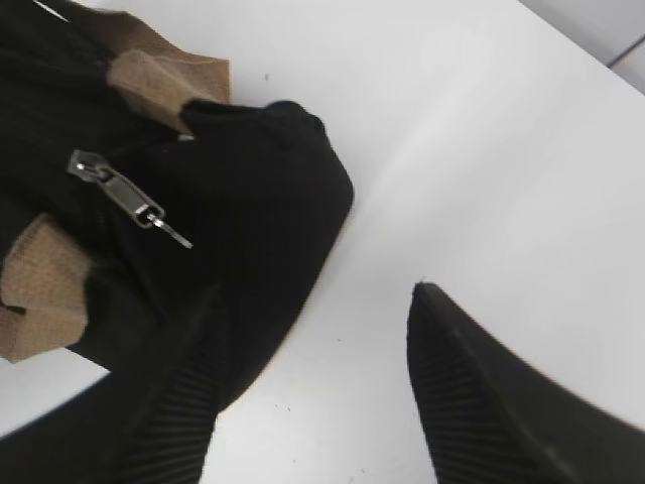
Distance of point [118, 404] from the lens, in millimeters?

Around 72 mm.

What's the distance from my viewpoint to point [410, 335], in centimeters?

Roughly 11.9 cm from the viewpoint.

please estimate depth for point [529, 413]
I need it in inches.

Roughly 2.7 in.

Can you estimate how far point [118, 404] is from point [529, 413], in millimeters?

Best guess: 58 mm.

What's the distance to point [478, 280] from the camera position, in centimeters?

It's about 32.5 cm away.

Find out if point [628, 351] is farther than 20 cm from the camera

Yep.

